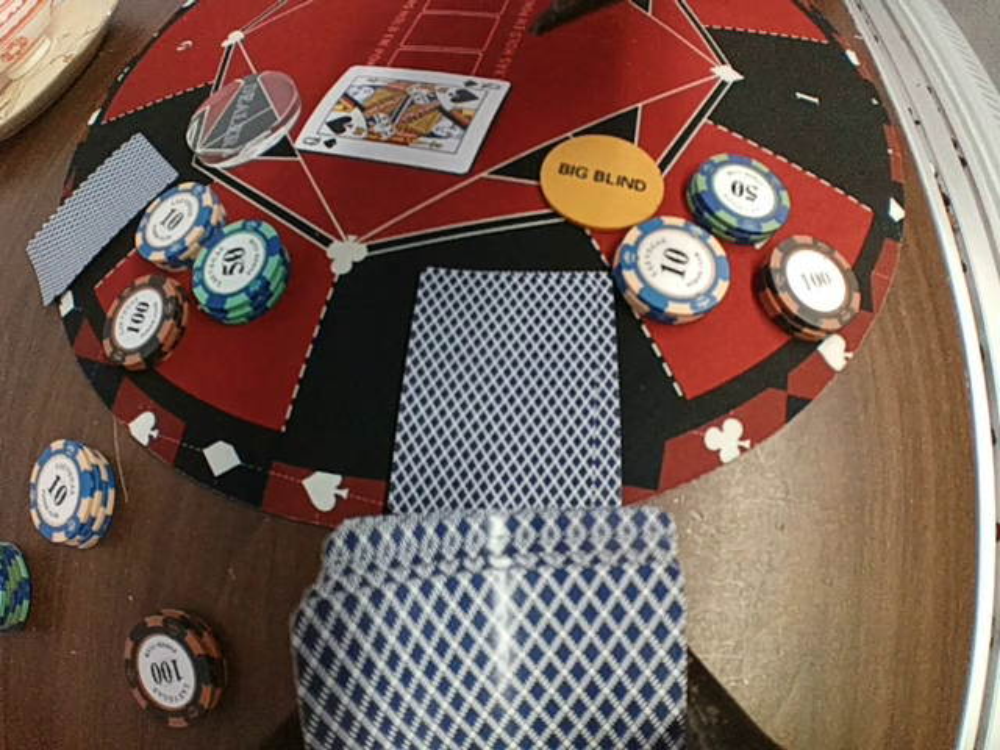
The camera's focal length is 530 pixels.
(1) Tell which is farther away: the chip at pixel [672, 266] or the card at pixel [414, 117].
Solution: The card.
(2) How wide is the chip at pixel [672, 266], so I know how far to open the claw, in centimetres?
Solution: 3.9 cm.
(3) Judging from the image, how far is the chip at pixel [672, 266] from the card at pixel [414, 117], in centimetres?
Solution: 13.1 cm.
